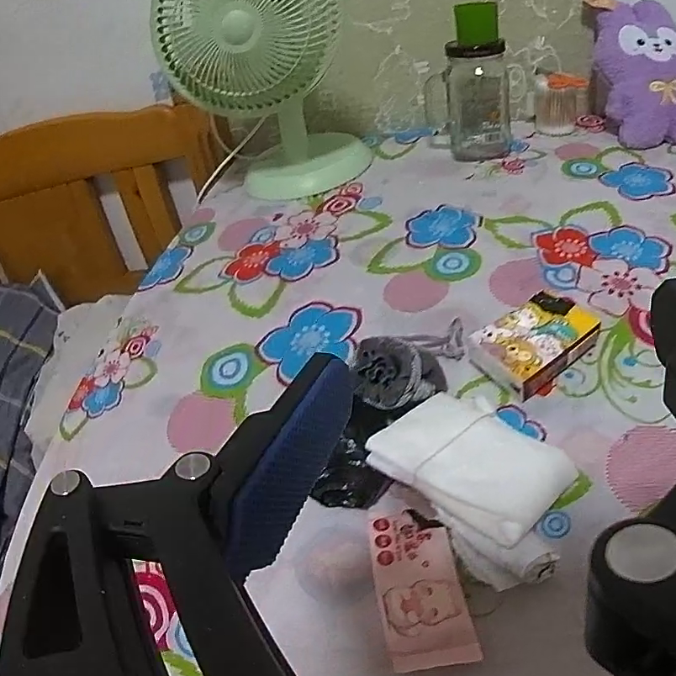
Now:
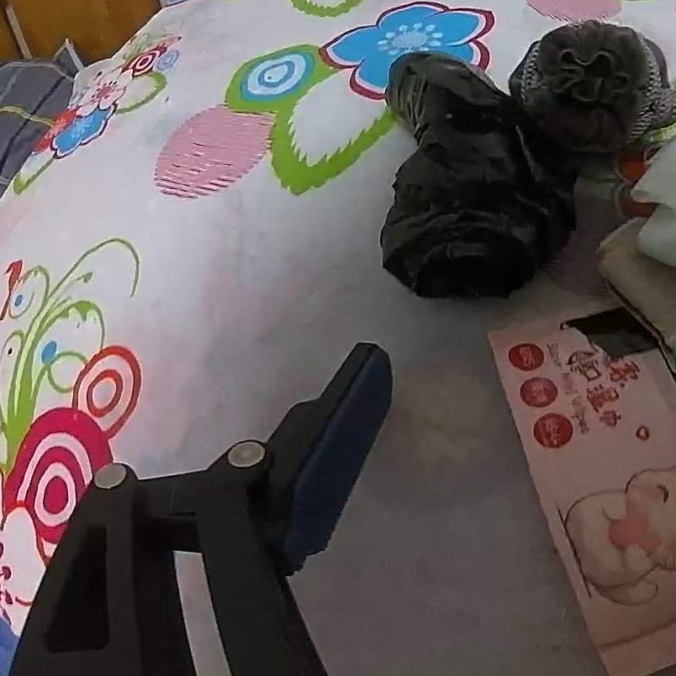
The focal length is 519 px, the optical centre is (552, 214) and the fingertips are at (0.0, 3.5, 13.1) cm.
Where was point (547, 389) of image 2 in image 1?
[387, 540]
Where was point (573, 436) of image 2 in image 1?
[393, 561]
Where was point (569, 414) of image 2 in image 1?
[394, 552]
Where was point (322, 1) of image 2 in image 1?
[250, 301]
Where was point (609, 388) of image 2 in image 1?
[415, 543]
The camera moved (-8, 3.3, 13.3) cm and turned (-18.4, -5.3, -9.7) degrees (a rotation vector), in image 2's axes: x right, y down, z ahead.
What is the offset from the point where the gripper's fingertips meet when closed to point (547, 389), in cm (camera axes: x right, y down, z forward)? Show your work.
In image 1: (387, 540)
Lens distortion: too large to triangulate
Depth ≈ 11.9 cm
Right of the camera ≈ -0.1 cm
Down from the camera ≈ 4.2 cm
From the fingertips = (right, down, depth) - fingertips = (-0.1, 4.2, 11.9) - (0.0, 3.5, 13.1) = (-0.1, 0.7, -1.2) cm
Would closing now pinch that exact spot? yes
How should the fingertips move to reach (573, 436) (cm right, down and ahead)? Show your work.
In image 1: (393, 561)
Lens distortion: too large to triangulate
Depth ≈ 11.1 cm
Right of the camera ≈ 0.5 cm
Down from the camera ≈ 5.1 cm
From the fingertips = (right, down, depth) - fingertips = (0.5, 5.1, 11.1) - (0.0, 3.5, 13.1) = (0.5, 1.6, -2.0) cm
Would closing now pinch that exact spot? maybe
